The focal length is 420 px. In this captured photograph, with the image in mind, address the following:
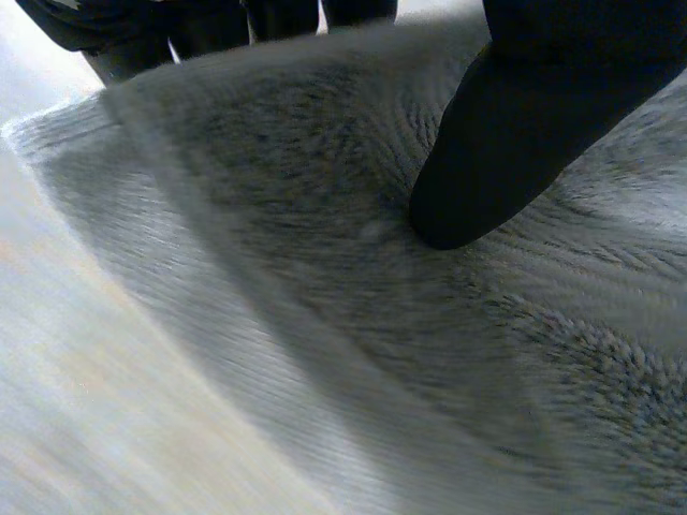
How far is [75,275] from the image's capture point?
465mm

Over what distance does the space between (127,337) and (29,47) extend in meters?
0.366

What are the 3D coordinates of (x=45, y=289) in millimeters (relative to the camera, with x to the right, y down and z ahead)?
(-328, 31, 459)

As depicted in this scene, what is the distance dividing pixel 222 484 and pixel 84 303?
0.250 meters

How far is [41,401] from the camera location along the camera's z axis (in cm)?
44.1

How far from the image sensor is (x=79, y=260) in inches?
18.44

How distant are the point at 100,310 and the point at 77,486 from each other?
0.182m

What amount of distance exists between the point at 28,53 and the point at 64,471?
0.478 metres

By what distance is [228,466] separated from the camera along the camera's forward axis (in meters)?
0.456

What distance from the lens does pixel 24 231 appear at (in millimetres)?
465

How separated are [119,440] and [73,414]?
5.6 centimetres

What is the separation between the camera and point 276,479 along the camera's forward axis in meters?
0.460

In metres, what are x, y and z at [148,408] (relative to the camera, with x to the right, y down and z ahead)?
(-0.213, 0.160, 0.455)

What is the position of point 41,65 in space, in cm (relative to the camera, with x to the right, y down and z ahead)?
(-36.0, -23.2, 49.7)

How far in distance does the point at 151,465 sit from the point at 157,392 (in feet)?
0.248

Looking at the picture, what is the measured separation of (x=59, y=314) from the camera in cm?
45.7

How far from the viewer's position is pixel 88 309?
462 mm

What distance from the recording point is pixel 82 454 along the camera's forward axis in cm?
43.9
